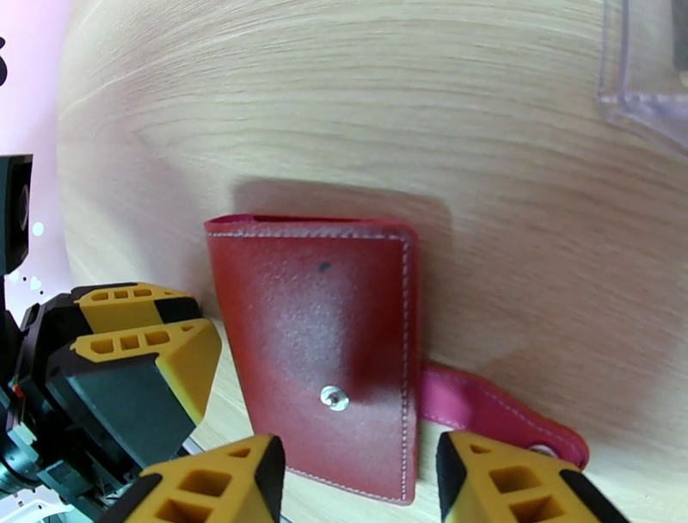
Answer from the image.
<question>camera to the spot at 391,273 longer than camera to the spot at 321,414? Answer yes or no.</question>
<answer>No</answer>
<question>How far are the spot at 391,273 and the spot at 321,414 from each other (centimetres)? Use a full sentence.</question>
<answer>As the crow flies, the spot at 391,273 to the spot at 321,414 is 6 cm.</answer>
<question>How far is the spot at 501,473 from me, looking through this camera (centimetres)? Use a full sentence.</question>
<answer>The camera is separated from the spot at 501,473 by 7 cm.</answer>
<question>camera distance: the spot at 350,228 less than the spot at 105,247? Answer yes or no.</question>
<answer>Yes</answer>
<question>Tell me how far into the scene the spot at 440,239 sits, measured from the camera. Report lengths in centimetres. Use a full sentence.</question>
<answer>The camera is separated from the spot at 440,239 by 9 cm.</answer>
<question>What is the depth value of the spot at 202,284 (centimetres)? Use a full sentence.</question>
<answer>The range from the camera to the spot at 202,284 is 16 cm.</answer>
<question>Between the spot at 202,284 and the spot at 105,247, what's the distance (centimetres)? Use a full sentence.</question>
<answer>The real-world distance between the spot at 202,284 and the spot at 105,247 is approximately 17 cm.</answer>
